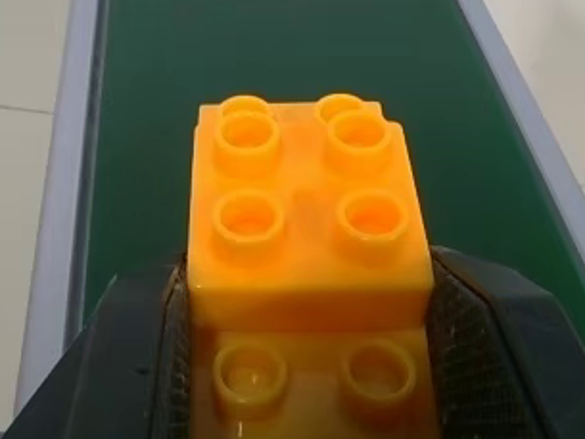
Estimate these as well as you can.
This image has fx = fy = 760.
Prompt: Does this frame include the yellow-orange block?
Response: yes

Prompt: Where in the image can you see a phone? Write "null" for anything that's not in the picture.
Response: null

